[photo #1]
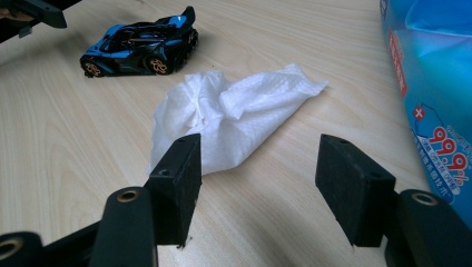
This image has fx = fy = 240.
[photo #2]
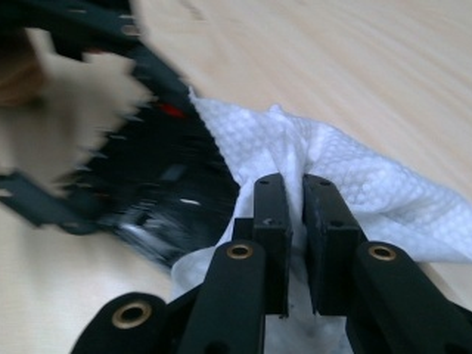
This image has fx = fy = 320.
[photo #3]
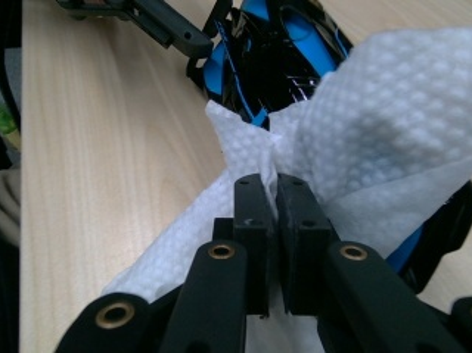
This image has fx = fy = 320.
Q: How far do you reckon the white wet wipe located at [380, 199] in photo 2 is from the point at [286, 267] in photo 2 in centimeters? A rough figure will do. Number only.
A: 4
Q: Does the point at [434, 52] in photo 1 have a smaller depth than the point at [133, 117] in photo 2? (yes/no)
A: Yes.
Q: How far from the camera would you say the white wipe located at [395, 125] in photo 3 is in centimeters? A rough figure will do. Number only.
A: 7
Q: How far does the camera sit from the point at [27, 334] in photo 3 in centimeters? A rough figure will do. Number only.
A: 12
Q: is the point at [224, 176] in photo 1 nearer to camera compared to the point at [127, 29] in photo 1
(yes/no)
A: Yes.
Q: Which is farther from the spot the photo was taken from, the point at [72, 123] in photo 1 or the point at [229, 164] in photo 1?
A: point at [72, 123] in photo 1
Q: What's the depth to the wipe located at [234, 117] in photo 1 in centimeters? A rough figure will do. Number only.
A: 16
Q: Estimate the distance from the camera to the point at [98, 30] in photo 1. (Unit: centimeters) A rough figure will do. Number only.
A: 36
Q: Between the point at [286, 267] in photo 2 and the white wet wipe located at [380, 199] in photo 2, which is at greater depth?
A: white wet wipe located at [380, 199] in photo 2
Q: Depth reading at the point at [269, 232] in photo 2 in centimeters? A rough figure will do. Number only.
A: 7
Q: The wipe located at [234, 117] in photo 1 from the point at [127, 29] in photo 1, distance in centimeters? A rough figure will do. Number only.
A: 18
